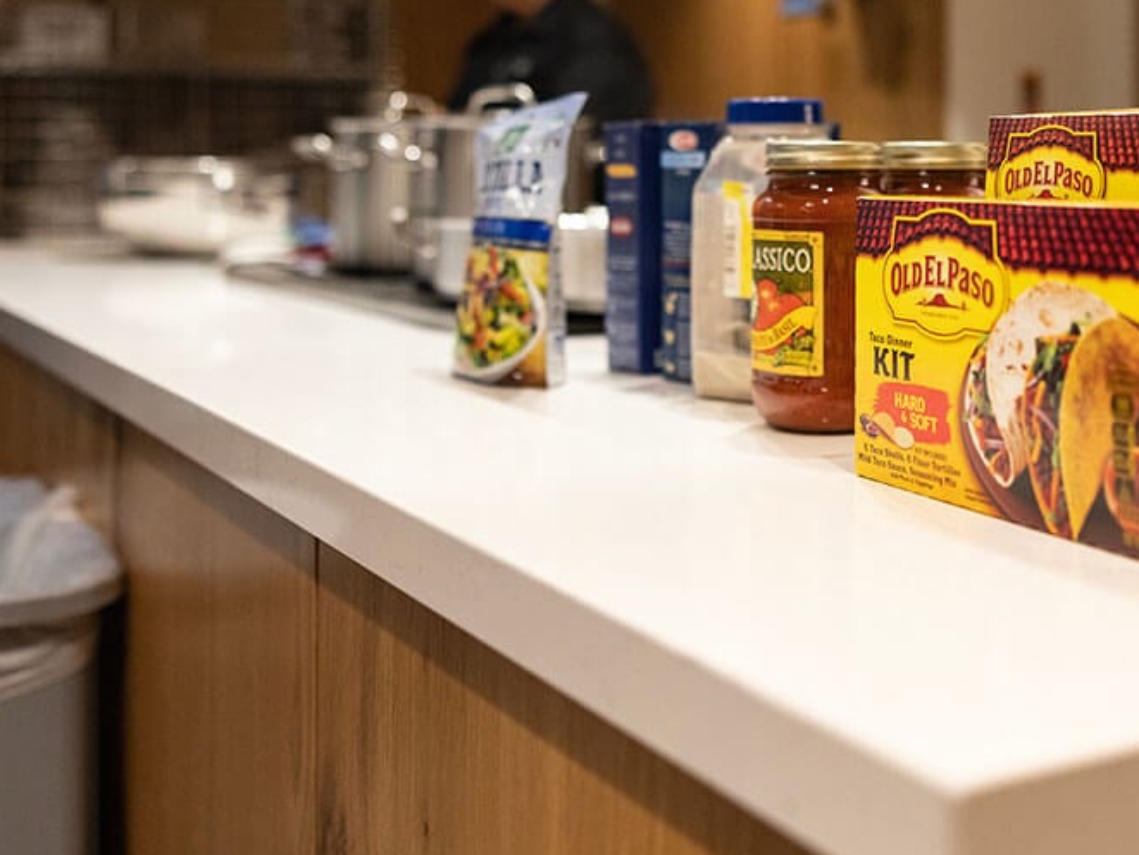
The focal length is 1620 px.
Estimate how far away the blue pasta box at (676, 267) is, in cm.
130.6
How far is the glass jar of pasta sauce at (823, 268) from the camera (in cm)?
104.0
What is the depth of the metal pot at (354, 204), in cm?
222.7
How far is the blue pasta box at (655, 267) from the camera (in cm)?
137.0
